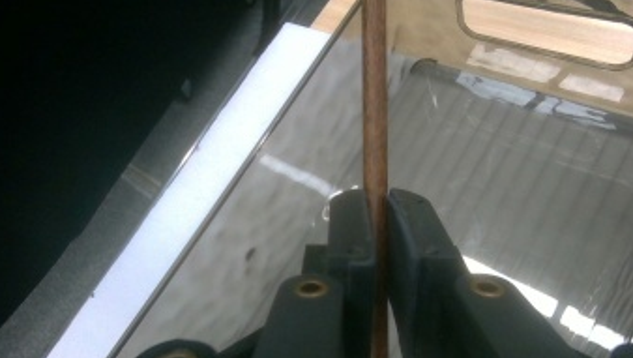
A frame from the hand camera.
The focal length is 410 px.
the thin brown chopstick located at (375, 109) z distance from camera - 9.8 cm
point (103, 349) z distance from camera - 26.3 cm
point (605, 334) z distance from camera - 16.3 cm
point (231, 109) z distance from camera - 31.6 cm
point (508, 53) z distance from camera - 21.7 cm
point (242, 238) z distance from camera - 20.0 cm
